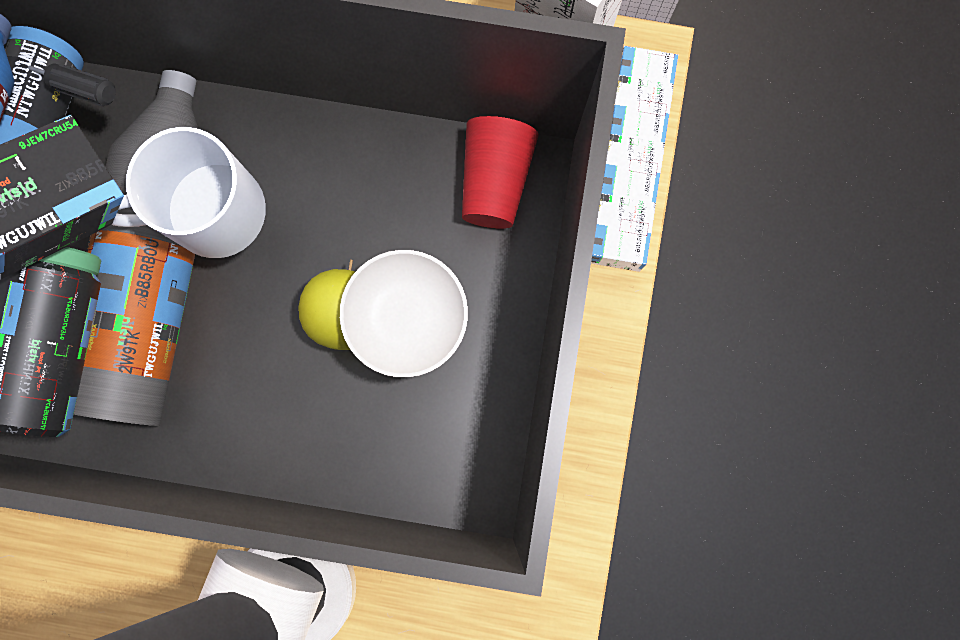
quick q: pixel 655,109 under 20 inches from the cam? (Y/N)
Answer: N
please estimate depth for pixel 671,251
Answer: 70.6 inches
How far is the mug @ 193,193 from me, looking through this camera?
Answer: 30.5 inches
Which of the jar @ 45,341 and pixel 935,360 is at the front, depth-wise?
Answer: the jar @ 45,341
